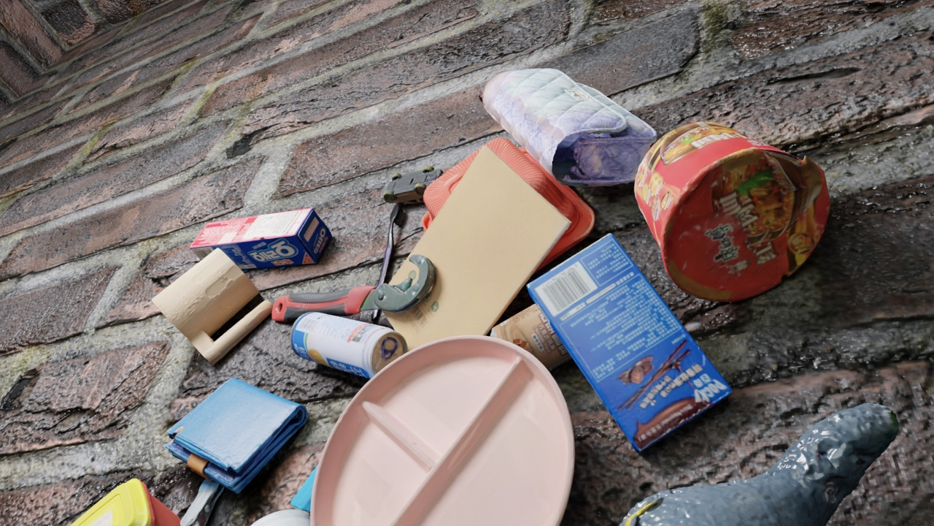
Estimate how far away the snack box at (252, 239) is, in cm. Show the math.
Edges: (190, 247), (331, 234)
Actual size ~ 19.7 cm
Size in pixels = sqrt((331 - 190)**2 + (247 - 234)**2) = 142 px
Focal length ~ 670 px
Depth = focal length * actual size / size in pixels = 670 * 19.7 / 142 = 93.0 cm
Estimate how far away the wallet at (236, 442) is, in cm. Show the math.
Edges: (271, 392), (196, 472)
Actual size ~ 11.4 cm
Size in pixels = sqrt((271 - 196)**2 + (472 - 392)**2) = 110 px
Depth = focal length * actual size / size in pixels = 670 * 11.4 / 110 = 69.4 cm
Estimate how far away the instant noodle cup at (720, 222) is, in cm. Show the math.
Edges: (637, 203), (830, 203)
Actual size ~ 16.6 cm
Size in pixels = 830 - 637 = 193 px
Depth = focal length * actual size / size in pixels = 670 * 16.6 / 193 = 57.6 cm
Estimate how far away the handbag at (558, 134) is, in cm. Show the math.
Edges: (488, 81), (635, 178)
Actual size ~ 19.6 cm
Size in pixels = sqrt((635 - 488)**2 + (178 - 81)**2) = 176 px
Depth = focal length * actual size / size in pixels = 670 * 19.6 / 176 = 74.6 cm
